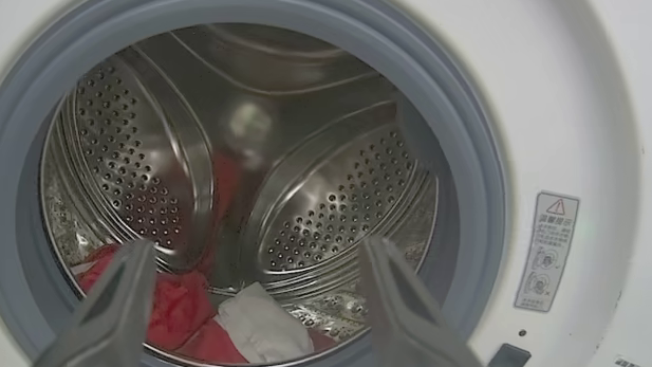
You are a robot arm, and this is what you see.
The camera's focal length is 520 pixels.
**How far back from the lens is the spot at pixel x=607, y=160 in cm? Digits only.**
33

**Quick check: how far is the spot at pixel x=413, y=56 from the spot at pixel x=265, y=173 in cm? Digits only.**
46

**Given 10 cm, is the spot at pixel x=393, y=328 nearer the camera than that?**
yep

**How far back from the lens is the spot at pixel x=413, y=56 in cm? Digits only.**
30

